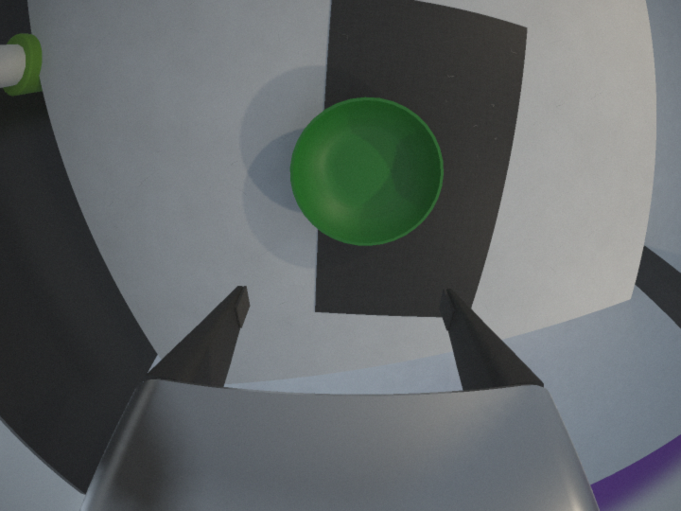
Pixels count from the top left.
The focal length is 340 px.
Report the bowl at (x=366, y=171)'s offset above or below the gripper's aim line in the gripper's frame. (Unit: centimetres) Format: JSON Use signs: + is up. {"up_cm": 0.3}
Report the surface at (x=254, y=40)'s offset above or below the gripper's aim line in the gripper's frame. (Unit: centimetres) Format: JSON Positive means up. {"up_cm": 15.0}
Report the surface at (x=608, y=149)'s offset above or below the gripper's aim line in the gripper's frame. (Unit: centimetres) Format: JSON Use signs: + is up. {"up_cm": 5.9}
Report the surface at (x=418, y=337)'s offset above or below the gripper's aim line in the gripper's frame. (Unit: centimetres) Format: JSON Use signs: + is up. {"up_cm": -23.5}
